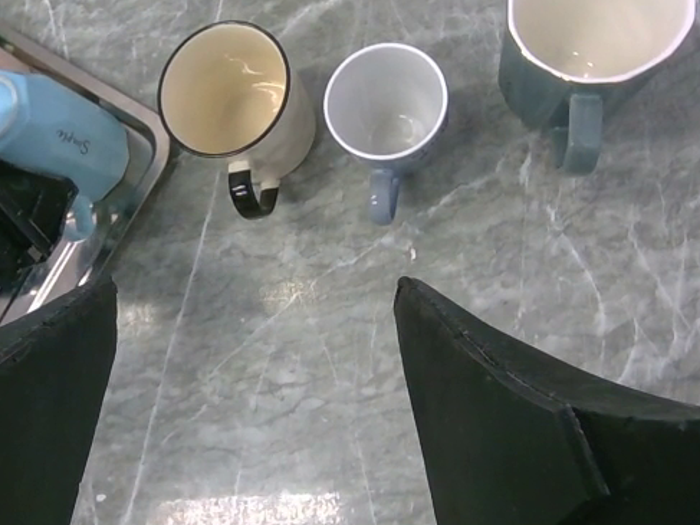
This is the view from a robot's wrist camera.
### If the light blue mug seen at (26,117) were nudged slightly rightward in the image, would it get farther sideways from the black handle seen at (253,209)? Answer in JSON.
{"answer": "no"}

### Would the centre of the photo get closer to the light blue mug if the light blue mug were nudged slightly leftward? Answer in JSON.
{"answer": "no"}

